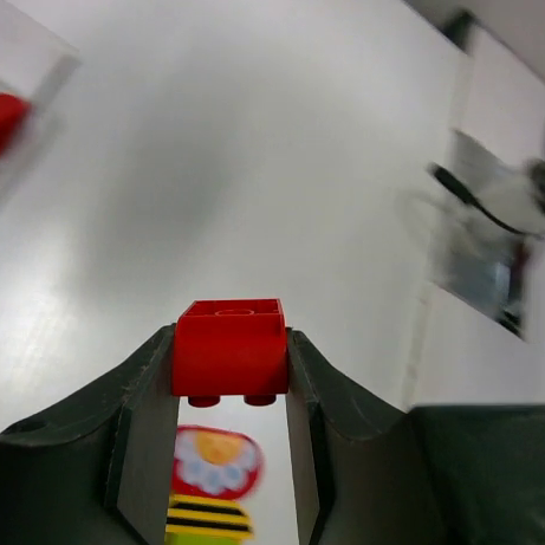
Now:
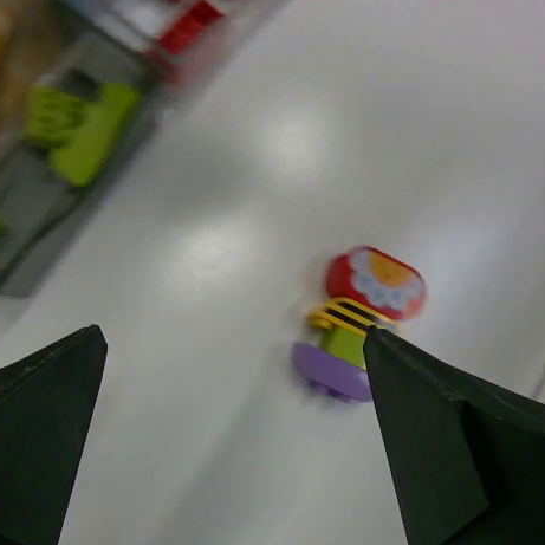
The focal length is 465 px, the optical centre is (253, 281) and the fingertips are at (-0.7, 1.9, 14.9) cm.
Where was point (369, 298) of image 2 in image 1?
[202, 486]
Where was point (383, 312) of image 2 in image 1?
[220, 497]
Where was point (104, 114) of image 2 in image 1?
out of view
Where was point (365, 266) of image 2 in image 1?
[192, 451]
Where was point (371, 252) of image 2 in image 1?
[195, 432]
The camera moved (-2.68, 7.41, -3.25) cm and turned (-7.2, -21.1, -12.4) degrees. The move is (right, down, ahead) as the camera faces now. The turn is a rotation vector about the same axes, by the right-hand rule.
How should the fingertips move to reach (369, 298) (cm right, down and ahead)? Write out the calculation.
Match in image 1: (202, 486)
Lens distortion: small
Corrected for the turn = (202, 486) rotated by (7.2, 21.1, 12.4) degrees = (337, 425)
Shift in y = 425 - 298 = 127 px
Pixels from centre = 425 - 281 = 144 px
Depth = (focal length * move down - pixels from centre * move ahead) / shift = (465 * 7.41 - 144 * (-3.25)) / 127 = (3445.65 - (-468)) / 127 = 3913.65 / 127 = 30.8 cm
Right of the camera = (x - centre x) * depth / focal length = (369 - 253) * 30.8 / 465 = 7.7 cm
Down from the camera = (y - centre y) * depth / focal length = (298 - 281) * 30.8 / 465 = 1.1 cm
Offset = (right, down, depth) - fingertips = (7.7, 1.1, 30.8) - (-0.7, 1.9, 14.9) = (8.4, -0.8, 15.9) cm
Would closing now pinch that exact spot? no
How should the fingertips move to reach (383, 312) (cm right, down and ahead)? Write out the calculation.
Match in image 1: (220, 497)
Lens distortion: small
Corrected for the turn = (220, 497) rotated by (7.2, 21.1, 12.4) degrees = (352, 440)
Shift in y = 440 - 312 = 128 px
Pixels from centre = 440 - 281 = 159 px
Depth = (focal length * move down - pixels from centre * move ahead) / shift = (465 * 7.41 - 159 * (-3.25)) / 128 = (3445.65 - (-516.75)) / 128 = 3962.4 / 128 = 31.0 cm
Right of the camera = (x - centre x) * depth / focal length = (383 - 253) * 31.0 / 465 = 8.7 cm
Down from the camera = (y - centre y) * depth / focal length = (312 - 281) * 31.0 / 465 = 2.1 cm
Offset = (right, down, depth) - fingertips = (8.7, 2.1, 31.0) - (-0.7, 1.9, 14.9) = (9.4, 0.2, 16.1) cm
Would closing now pinch that exact spot? no
